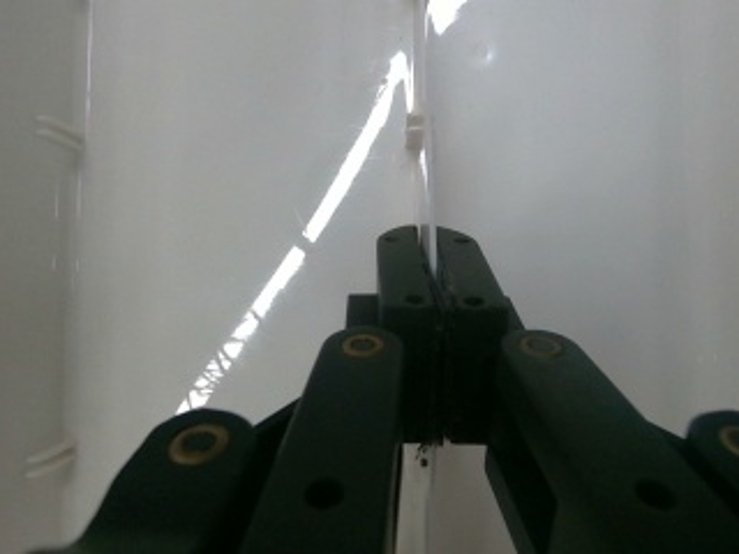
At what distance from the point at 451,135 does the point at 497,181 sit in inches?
0.92

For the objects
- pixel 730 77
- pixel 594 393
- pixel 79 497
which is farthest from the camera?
pixel 79 497

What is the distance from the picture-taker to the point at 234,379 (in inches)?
7.43

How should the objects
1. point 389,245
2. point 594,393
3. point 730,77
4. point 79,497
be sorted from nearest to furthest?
point 594,393 < point 389,245 < point 730,77 < point 79,497

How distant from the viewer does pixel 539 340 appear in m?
0.083

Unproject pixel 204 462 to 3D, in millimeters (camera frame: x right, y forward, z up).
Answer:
(-19, 59, -22)

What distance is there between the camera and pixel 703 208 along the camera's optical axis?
16.9 cm

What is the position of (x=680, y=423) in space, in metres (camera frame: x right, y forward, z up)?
(0.109, 0.170, -0.051)

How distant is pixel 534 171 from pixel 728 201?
0.068 metres

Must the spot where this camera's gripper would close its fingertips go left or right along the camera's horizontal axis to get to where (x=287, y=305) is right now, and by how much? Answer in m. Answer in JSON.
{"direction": "left", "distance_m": 0.045}

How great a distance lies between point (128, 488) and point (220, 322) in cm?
13.7

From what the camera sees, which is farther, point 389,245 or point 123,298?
point 123,298

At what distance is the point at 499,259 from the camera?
176mm

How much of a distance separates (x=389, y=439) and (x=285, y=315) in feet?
0.427

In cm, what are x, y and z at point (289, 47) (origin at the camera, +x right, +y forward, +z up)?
(-3.0, 18.9, 8.6)

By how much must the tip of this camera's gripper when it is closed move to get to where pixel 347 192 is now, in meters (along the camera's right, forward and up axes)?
(-0.022, 0.073, 0.033)

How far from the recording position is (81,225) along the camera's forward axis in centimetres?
19.6

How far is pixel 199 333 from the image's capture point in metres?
0.190

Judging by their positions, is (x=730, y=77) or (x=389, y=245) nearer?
(x=389, y=245)

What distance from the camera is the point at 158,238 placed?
19.3 centimetres

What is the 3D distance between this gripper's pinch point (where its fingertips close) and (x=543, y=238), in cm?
8.0

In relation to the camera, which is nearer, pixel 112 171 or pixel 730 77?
pixel 730 77

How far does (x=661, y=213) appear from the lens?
0.170m

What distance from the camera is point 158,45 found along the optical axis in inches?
7.68

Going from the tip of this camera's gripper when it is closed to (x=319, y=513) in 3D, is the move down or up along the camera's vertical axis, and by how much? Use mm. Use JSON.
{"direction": "down", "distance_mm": 22}

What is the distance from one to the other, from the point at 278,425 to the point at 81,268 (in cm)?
15.8
